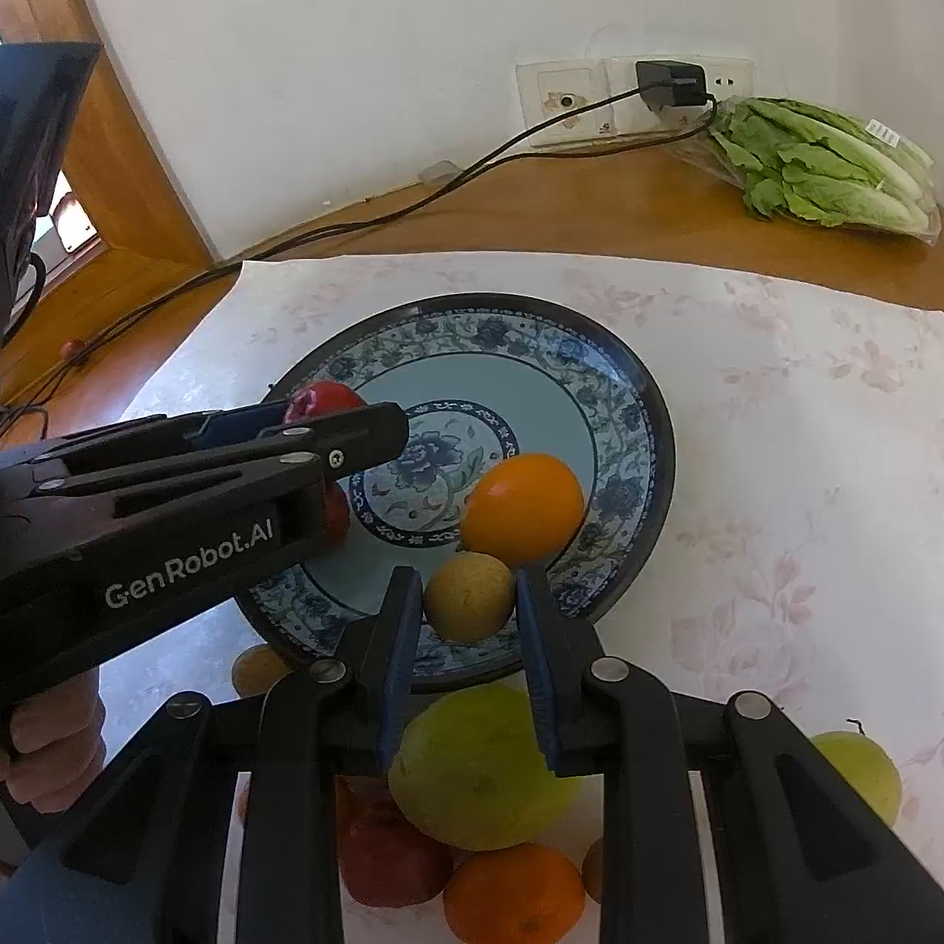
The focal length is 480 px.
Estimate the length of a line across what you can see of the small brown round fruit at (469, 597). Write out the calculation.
Real span ≈ 2.3 cm
Edges: (469, 552), (469, 642)
Span in the image = 642 − 552 = 90 px
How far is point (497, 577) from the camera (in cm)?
11.5
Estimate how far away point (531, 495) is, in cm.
13.5
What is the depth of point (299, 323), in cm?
28.1
